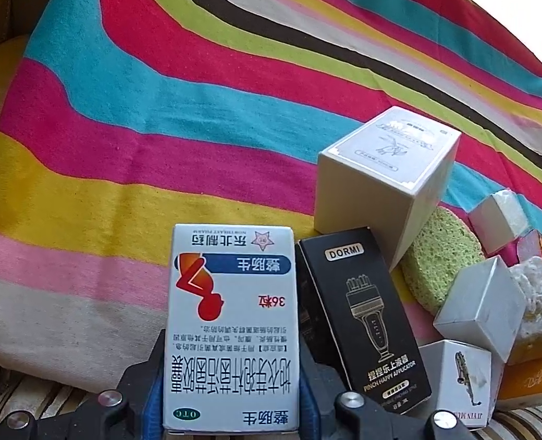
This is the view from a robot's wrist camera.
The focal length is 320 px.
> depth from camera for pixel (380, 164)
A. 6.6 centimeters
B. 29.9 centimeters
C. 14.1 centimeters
C. 14.1 centimeters
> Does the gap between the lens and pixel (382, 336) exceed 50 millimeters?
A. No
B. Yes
B. Yes
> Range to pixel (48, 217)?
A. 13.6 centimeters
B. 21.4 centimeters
A. 13.6 centimeters
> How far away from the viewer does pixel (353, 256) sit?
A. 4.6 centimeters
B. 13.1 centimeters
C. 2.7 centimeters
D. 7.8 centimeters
B. 13.1 centimeters
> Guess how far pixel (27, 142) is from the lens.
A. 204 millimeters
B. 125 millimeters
B. 125 millimeters
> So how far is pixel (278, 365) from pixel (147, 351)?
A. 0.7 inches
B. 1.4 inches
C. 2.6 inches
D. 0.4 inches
C. 2.6 inches
